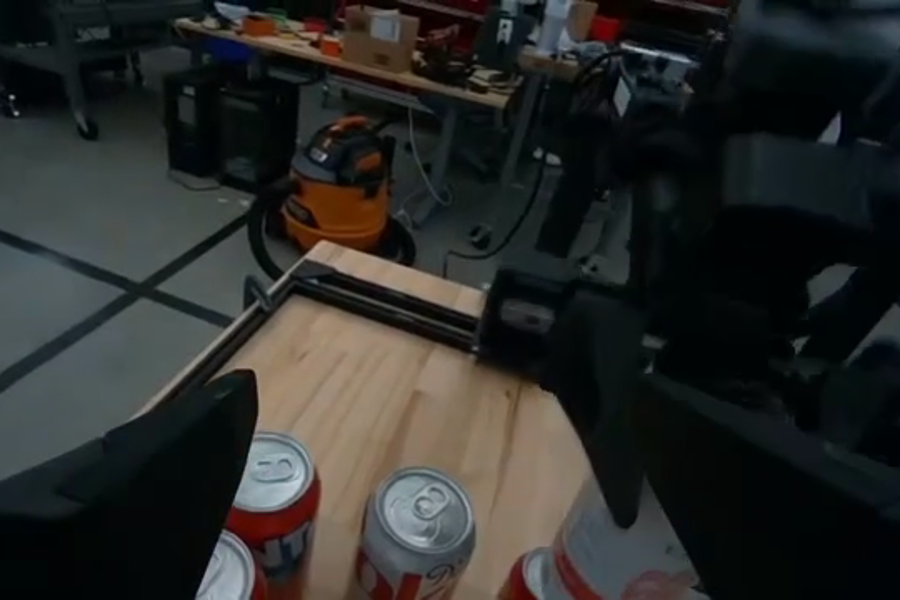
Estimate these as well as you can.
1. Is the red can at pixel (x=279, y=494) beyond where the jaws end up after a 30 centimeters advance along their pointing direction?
no
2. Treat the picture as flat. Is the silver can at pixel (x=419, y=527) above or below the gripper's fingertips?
below
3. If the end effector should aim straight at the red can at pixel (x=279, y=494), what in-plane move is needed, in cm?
left: 7.4 centimeters, then down: 13.7 centimeters
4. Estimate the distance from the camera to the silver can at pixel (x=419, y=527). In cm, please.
28.4 centimeters
